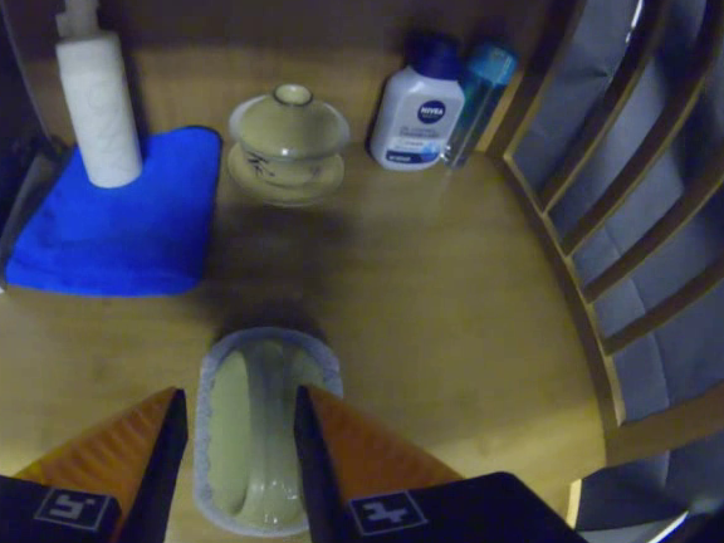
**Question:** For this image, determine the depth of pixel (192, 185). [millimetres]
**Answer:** 254

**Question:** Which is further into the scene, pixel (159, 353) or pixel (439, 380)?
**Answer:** pixel (439, 380)

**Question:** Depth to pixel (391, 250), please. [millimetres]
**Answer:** 281

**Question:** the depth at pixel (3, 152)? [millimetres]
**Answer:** 181

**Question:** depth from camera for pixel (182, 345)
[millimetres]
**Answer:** 208

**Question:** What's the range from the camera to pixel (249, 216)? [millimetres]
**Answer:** 268

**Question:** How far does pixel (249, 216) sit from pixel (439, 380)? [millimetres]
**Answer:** 176

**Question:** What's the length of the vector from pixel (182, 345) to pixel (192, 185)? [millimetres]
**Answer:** 127

